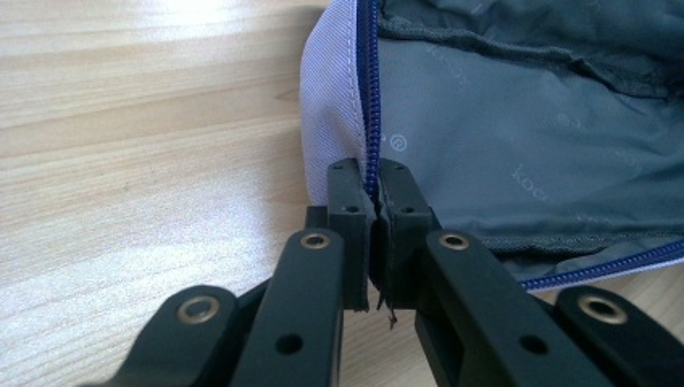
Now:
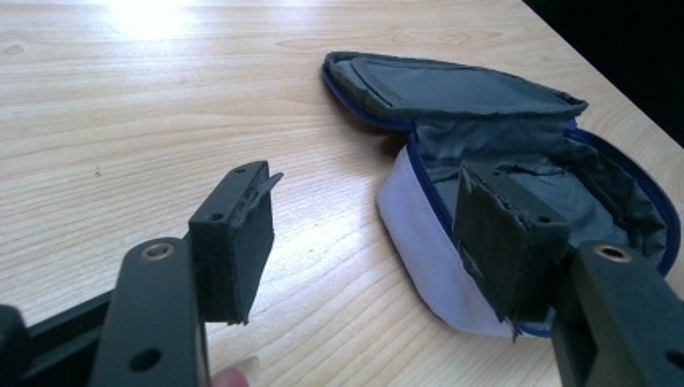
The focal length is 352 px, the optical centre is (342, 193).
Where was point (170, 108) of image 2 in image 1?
[99, 242]
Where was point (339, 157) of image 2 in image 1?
hidden
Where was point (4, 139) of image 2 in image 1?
out of view
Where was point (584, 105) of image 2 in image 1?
out of view
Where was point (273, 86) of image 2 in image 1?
[264, 177]
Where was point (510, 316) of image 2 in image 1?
on the gripper
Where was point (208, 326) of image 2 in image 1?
out of view
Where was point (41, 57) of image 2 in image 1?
out of view
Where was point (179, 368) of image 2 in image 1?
on the gripper
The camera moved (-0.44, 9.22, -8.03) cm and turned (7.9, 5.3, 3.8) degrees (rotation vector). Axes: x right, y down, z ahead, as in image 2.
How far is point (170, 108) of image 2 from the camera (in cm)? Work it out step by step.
Match in image 1: (99, 242)
Lens distortion: small
Without the rotation = (99, 242) rotated by (-7.9, -5.3, -3.8) degrees = (44, 318)
Parallax in y = 318 - 108 = 210 px
Pixels from centre = 318 - 193 = 125 px
Depth = (focal length * move down - pixels from centre * move ahead) / parallax = (352 * 9.22 - 125 * (-8.03)) / 210 = (3245.44 - (-1003.75)) / 210 = 4249.19 / 210 = 20.2 cm
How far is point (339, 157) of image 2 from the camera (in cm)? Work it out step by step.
Match in image 1: hidden, so can't triangulate
Depth: about 22.8 cm
